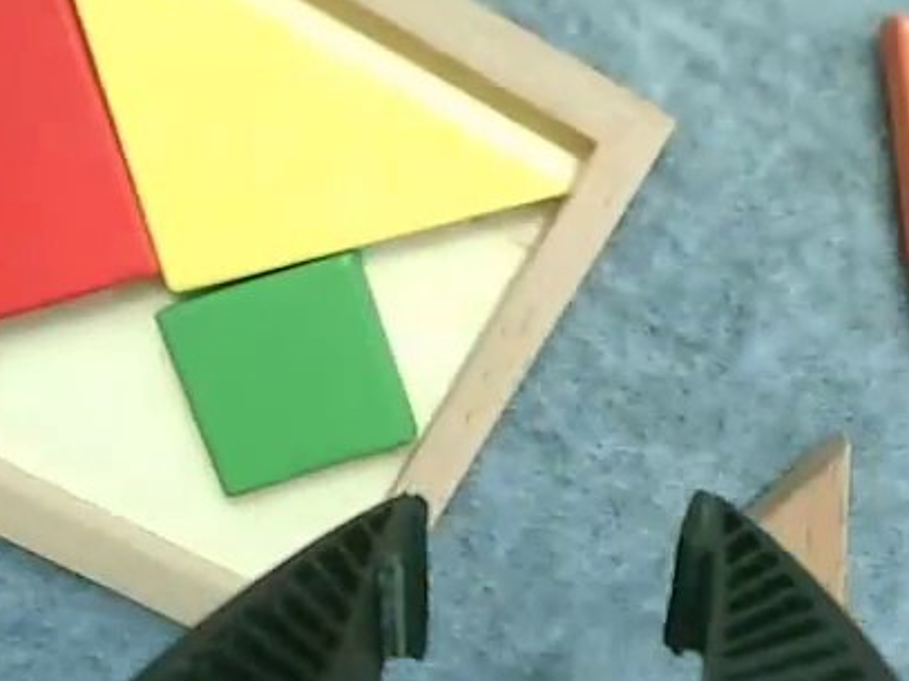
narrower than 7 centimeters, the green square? Yes
